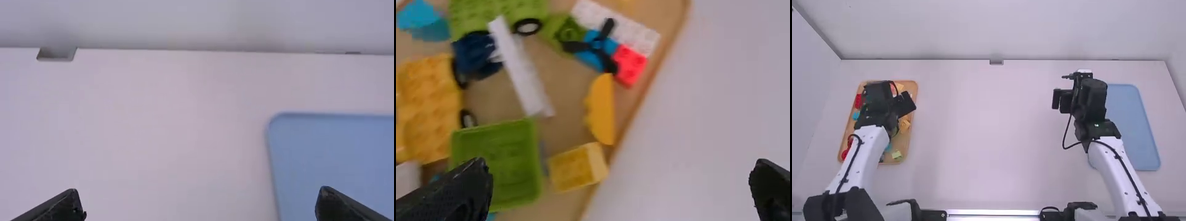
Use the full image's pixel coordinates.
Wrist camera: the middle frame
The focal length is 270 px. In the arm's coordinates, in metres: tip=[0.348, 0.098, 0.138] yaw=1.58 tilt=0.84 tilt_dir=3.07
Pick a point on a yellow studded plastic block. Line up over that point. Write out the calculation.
Yellow studded plastic block: at (432, 107)
Going straight down, the gripper lands at: (605, 180)
Gap right in the image ≈ -0.152 m
Gap up in the image ≈ 0.060 m
Image right, in the arm's axes = (cos(yaw), sin(yaw)) = (cos(1.58), sin(1.58)) = (-0.009, 1.000)
Image up, in the arm's axes = (-sin(yaw), cos(yaw)) = (-1.000, -0.009)
Move = gap right × image right + gap up × image up = -0.152 × (-0.009, 1.000) + 0.060 × (-1.000, -0.009) = (-0.059, -0.153) m
Target = tip + move = (0.348, 0.098) + (-0.059, -0.153) = (0.289, -0.055) m
Distance to move = √((-0.059)² + (-0.153)²) = 0.164 m
Lined up before the move (within 0.02 m)? 0.164 ≥ 0.02, so no
